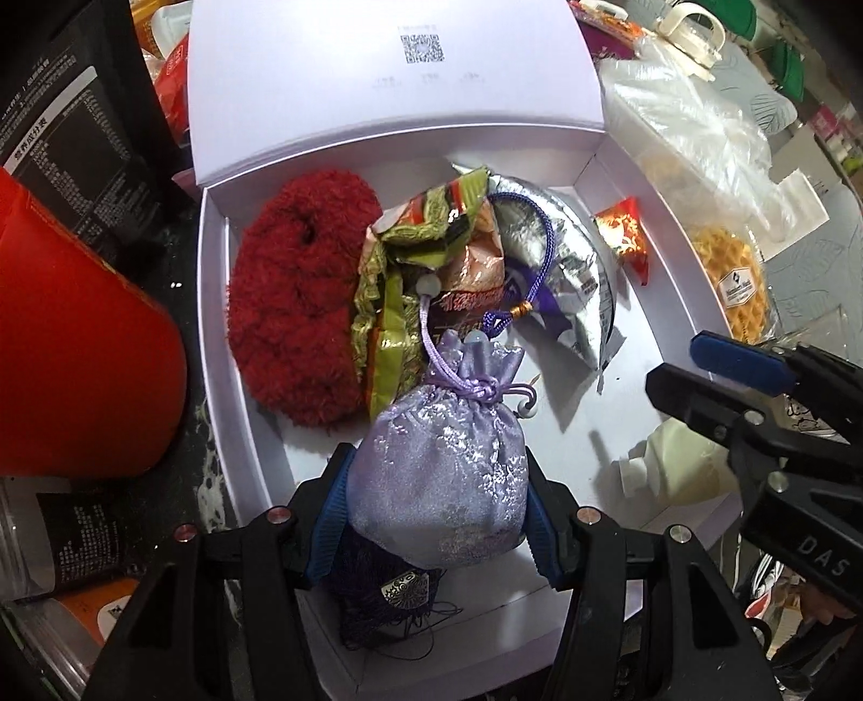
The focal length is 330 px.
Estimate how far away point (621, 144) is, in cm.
13.5
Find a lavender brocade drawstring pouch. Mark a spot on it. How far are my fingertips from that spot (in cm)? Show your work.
Where the fingertips would meet: pixel (429, 451), depth ≈ 13.1 cm
Lavender brocade drawstring pouch: pixel (438, 471), depth ≈ 8.7 cm
Forward = object depth − fingertip depth = 8.7 − 13.1 = -4.4 cm
Right of the fingertips ≈ 0.3 cm
Down from the fingertips ≈ -0.6 cm
Distance = √(forward² + right² + down²) = √((-4.4)² + 0.3² + (-0.6)²) = 4.5 cm
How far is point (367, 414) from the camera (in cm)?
14.0
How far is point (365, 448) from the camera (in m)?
0.10
